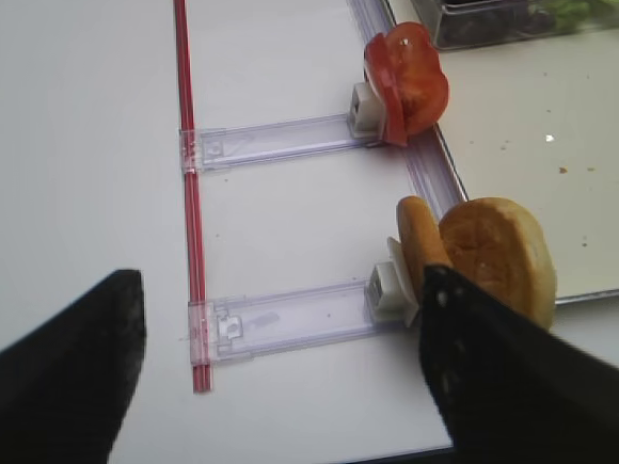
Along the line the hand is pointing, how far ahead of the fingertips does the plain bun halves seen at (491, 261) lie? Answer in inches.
It's 6 inches.

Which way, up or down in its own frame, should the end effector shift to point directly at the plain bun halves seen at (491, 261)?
It's down in the gripper's frame.

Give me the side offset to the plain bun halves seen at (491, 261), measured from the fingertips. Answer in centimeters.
Just about 11 centimeters right.

